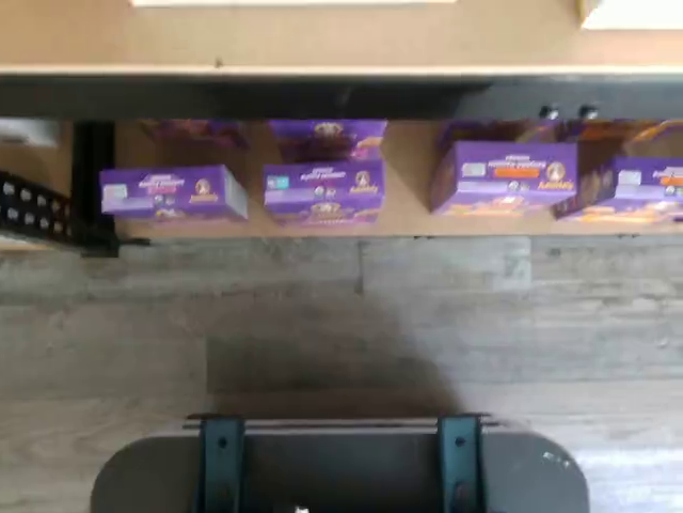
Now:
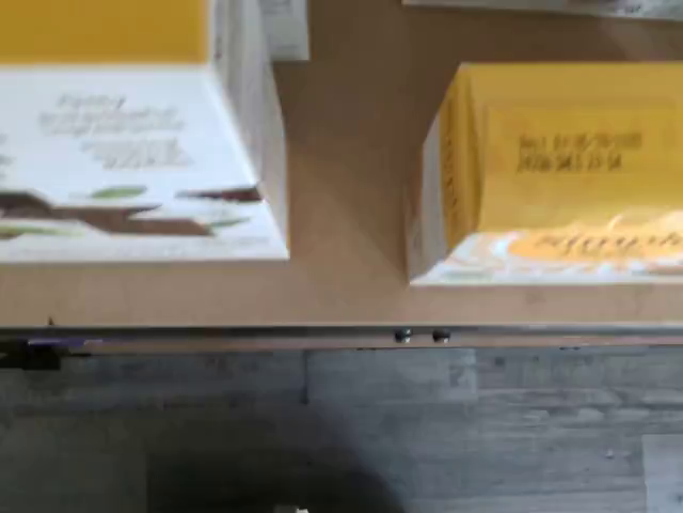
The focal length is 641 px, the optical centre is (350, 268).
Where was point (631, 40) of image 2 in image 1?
out of view
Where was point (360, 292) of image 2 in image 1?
[525, 34]
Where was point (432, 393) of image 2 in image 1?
[486, 284]
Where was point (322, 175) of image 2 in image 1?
out of view
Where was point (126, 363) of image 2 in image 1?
[183, 252]
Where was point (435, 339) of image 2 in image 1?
[583, 113]
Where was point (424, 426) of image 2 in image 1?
[478, 316]
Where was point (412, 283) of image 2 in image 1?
[582, 23]
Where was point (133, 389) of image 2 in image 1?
[191, 277]
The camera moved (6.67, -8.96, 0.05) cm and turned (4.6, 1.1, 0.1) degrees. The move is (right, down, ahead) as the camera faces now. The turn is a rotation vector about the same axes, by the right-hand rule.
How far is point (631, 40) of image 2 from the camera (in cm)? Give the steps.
Match in image 1: out of view, so can't triangulate
Estimated depth ≈ 31.5 cm
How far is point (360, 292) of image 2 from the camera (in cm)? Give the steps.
Match in image 1: (525, 34)
Lens distortion: small
Corrected for the turn = (525, 34) rotated by (-4.6, -1.1, -0.1) degrees = (507, 91)
Disparity in y = 91 − 292 = -201 px
Pixels from centre = 91 − 268 = -177 px
Depth = (focal length × move down − pixels from centre × move ahead) ÷ disparity = (641 × (-8.96) − (-177) × 0.05) ÷ (-201) = (-5743.36 − (-8.85)) ÷ (-201) = -5734.51 ÷ (-201) = 28.5 cm
